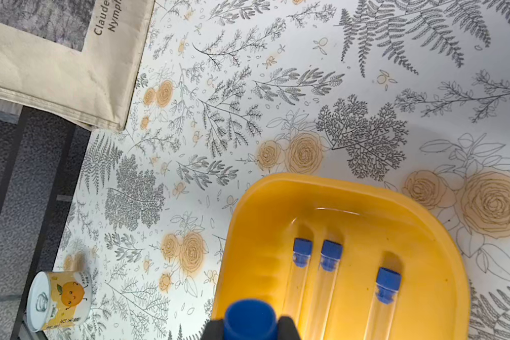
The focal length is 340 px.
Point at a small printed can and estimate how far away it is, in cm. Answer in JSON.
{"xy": [59, 298], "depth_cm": 47.8}
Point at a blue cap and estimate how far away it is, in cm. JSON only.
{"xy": [248, 319], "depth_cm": 8.6}
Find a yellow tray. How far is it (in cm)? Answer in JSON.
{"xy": [390, 235], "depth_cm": 24.9}
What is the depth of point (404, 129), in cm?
26.3
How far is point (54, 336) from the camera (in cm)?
56.2
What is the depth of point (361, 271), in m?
0.257
